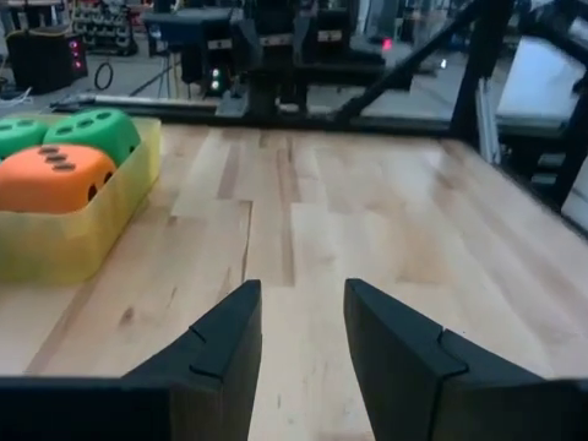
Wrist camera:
**What is the depth separation between the surface at (277, 374) and the surface at (27, 34), the farther of the two? I need it in metres.**
3.55 metres

**What is the depth separation between the surface at (326, 272) and the surface at (239, 208), the farther of the two? I need it in metres.**
0.09 metres

**What is the depth separation between the surface at (147, 232) and the surface at (283, 170), the farther of the two? I need it in metres.**
0.16 metres

**How far back from the lens is the surface at (246, 229)? I need it in metres.**
0.40 metres

**Calculate the distance from the surface at (277, 374) to the surface at (239, 208). I need it in metres.**
0.22 metres

